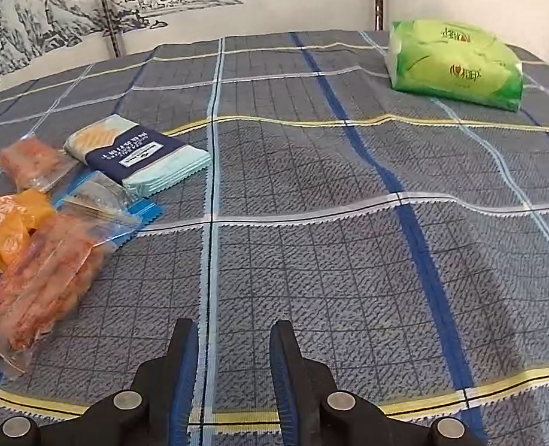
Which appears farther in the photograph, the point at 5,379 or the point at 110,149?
the point at 110,149

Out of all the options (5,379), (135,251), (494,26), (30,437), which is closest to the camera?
(30,437)

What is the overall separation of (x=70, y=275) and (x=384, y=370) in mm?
146

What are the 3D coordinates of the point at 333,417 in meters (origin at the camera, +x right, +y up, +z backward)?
(0.015, -0.044, -0.075)

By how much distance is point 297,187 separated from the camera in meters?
0.221

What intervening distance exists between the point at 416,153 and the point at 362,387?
17.3 cm

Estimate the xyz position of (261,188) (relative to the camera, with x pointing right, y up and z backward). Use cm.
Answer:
(-0.8, 2.1, -22.5)

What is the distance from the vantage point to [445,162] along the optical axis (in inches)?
9.33

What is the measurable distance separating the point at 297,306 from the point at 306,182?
0.089 metres

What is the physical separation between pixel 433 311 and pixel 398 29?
286 mm

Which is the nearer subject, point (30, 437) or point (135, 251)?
point (30, 437)

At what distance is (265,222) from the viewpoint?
0.202m

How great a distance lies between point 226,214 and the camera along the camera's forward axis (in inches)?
8.17

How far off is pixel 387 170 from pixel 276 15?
504 millimetres

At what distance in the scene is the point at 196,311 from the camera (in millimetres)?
162

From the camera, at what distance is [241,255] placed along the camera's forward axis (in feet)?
0.600

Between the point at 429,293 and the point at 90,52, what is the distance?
71.4 centimetres

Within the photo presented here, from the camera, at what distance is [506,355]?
13.0cm

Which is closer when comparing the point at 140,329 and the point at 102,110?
the point at 140,329

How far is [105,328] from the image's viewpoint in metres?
0.154

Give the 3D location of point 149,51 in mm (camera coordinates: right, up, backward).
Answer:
(-182, 263, -493)

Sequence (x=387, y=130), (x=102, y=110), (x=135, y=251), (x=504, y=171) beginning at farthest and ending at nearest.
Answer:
(x=102, y=110)
(x=387, y=130)
(x=504, y=171)
(x=135, y=251)

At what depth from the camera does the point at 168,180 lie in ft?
0.747
